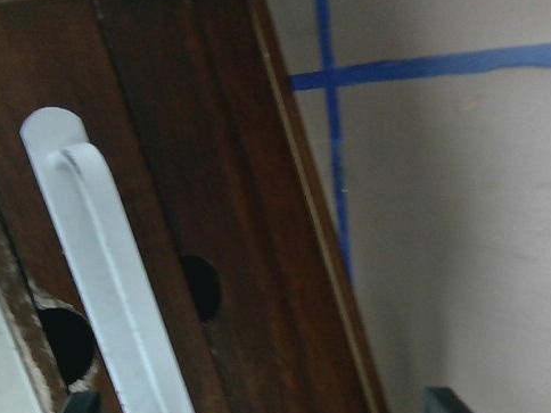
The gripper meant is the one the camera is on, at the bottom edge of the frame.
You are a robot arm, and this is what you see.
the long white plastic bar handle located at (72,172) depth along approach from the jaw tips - 96 mm
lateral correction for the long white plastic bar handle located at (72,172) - Left
